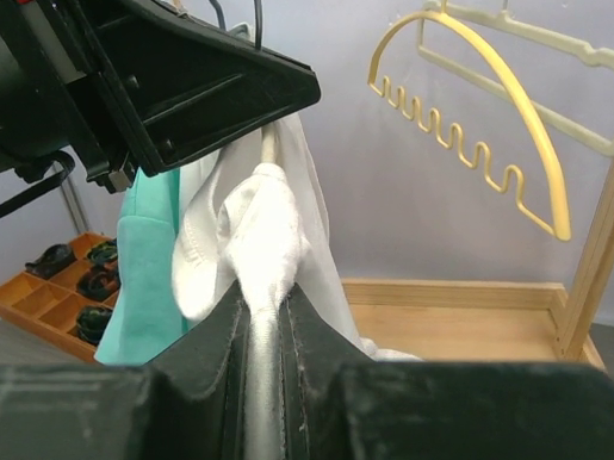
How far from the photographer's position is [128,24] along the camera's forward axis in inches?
6.90

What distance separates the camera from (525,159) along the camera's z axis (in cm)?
71.2

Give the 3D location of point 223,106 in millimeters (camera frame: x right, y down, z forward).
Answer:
(-37, -54, 204)

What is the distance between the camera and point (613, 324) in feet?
2.552

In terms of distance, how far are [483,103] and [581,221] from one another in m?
0.237

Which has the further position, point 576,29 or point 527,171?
point 527,171

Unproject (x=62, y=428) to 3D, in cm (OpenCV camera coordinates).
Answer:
(-1.6, 1.3, 3.0)

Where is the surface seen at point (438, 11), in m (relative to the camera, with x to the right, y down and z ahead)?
(0.130, -0.217, 0.474)

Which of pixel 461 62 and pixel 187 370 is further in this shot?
pixel 461 62

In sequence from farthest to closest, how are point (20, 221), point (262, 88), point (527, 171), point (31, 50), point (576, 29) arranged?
point (20, 221) → point (527, 171) → point (576, 29) → point (262, 88) → point (31, 50)

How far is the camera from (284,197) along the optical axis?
154 millimetres

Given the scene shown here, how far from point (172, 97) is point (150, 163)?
3.0cm

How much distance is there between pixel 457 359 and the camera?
28.45 inches

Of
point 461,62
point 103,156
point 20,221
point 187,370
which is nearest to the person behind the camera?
point 187,370

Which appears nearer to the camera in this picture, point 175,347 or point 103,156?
point 175,347

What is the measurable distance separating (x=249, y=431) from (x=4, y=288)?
1.003m

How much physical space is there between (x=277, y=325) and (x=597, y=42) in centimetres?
67.4

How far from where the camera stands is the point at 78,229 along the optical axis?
1.113m

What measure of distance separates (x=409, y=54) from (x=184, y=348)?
2.237 ft

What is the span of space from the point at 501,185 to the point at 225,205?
0.666 metres

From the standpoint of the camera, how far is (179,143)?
206 millimetres

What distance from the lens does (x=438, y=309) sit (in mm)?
818

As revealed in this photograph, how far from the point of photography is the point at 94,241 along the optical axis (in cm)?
103.3
